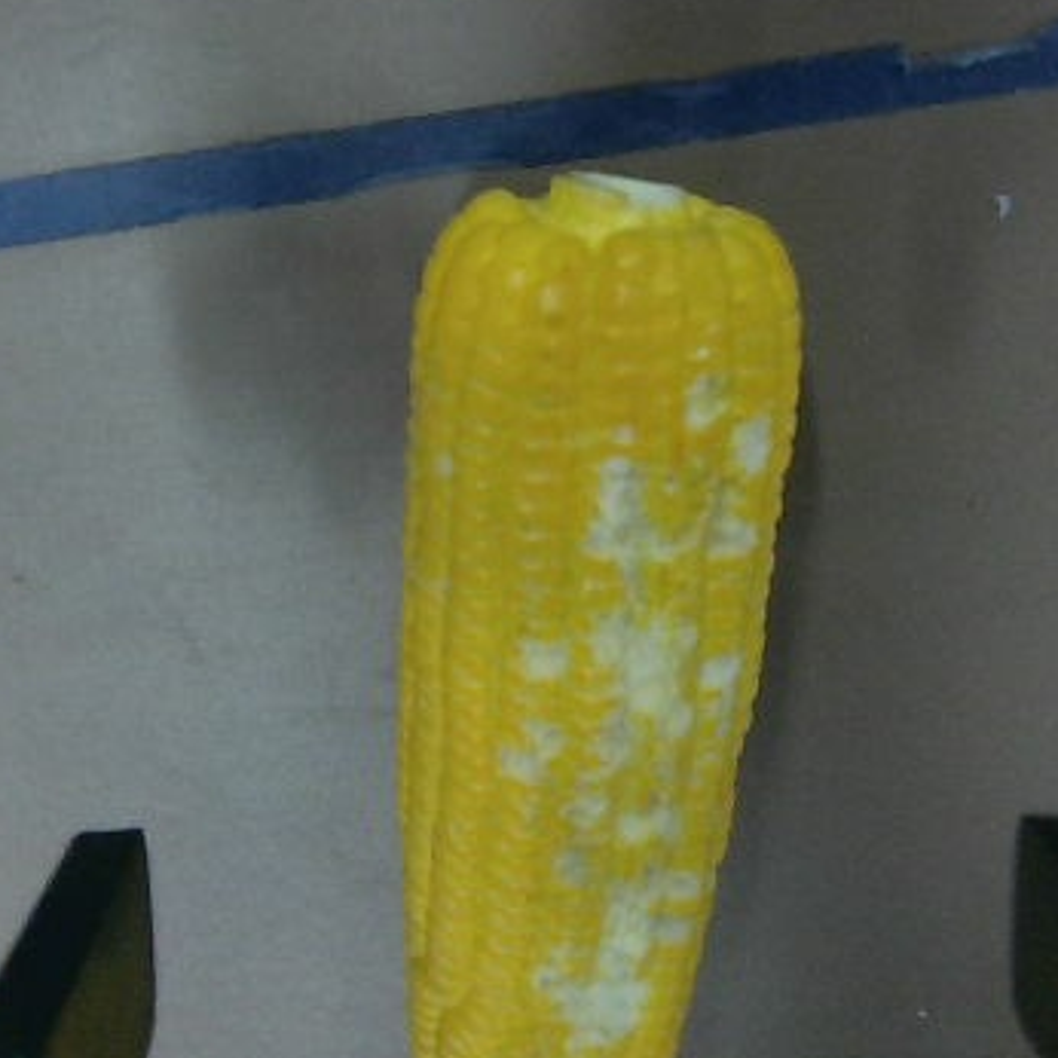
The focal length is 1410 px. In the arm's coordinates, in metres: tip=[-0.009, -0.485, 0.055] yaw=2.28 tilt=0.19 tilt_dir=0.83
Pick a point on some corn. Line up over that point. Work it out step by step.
Corn: at (606, 347)
Going straight down, the gripper lands at: (554, 755)
Error right in the picture ≈ 0.006 m
Error up in the picture ≈ 0.053 m
Picture right, in the arm's axes = (cos(yaw), sin(yaw)) = (cos(2.28), sin(2.28)) = (-0.651, 0.759)
Picture up, in the arm's axes = (-sin(yaw), cos(yaw)) = (-0.759, -0.651)
Move = error right × picture right + error up × picture up = 0.006 × (-0.651, 0.759) + 0.053 × (-0.759, -0.651) = (-0.044, -0.030) m
Target = tip + move = (-0.009, -0.485) + (-0.044, -0.030) = (-0.053, -0.515) m
Length of the move = √((-0.044)² + (-0.030)²) = 0.053 m
Already lined up (within 0.02 m)? 0.053 ≥ 0.02, so no
